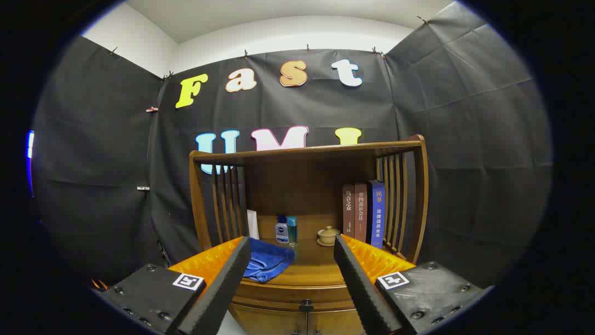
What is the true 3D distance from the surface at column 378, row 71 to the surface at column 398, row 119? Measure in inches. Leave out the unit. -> 18.0
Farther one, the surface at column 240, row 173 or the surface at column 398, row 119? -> surface at column 398, row 119
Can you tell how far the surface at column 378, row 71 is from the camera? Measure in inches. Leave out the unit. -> 41.9
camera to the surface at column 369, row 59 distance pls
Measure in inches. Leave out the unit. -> 42.6
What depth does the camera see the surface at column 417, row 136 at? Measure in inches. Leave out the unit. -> 13.7
